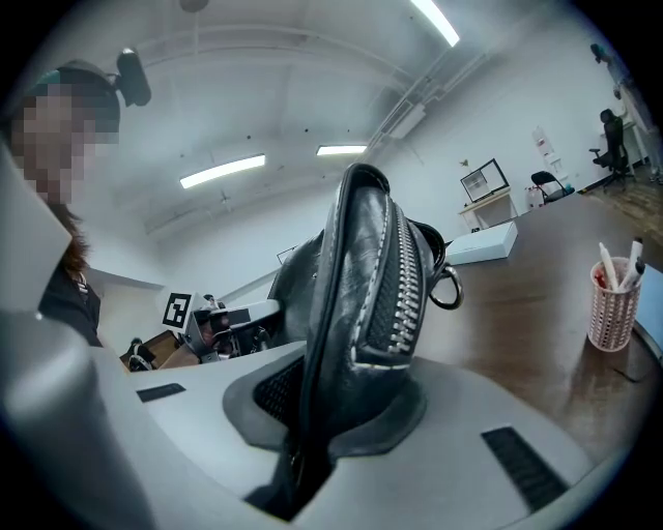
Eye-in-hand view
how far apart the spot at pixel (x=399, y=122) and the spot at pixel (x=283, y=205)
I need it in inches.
The direct distance between the spot at pixel (x=399, y=122) and the spot at pixel (x=283, y=205) works out to 125.2 inches.

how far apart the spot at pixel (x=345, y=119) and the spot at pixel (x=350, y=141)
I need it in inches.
The direct distance between the spot at pixel (x=345, y=119) and the spot at pixel (x=350, y=141) works out to 27.6 inches.

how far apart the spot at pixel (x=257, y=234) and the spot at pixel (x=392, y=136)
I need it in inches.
The direct distance between the spot at pixel (x=257, y=234) and the spot at pixel (x=392, y=136) works out to 147.2 inches.

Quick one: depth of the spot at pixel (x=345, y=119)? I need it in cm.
The camera is separated from the spot at pixel (x=345, y=119) by 255.3 centimeters.

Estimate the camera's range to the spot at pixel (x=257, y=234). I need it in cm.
The camera is separated from the spot at pixel (x=257, y=234) by 312.3 centimeters.

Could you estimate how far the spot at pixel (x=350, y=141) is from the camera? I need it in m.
The spot at pixel (x=350, y=141) is at a depth of 3.231 meters.

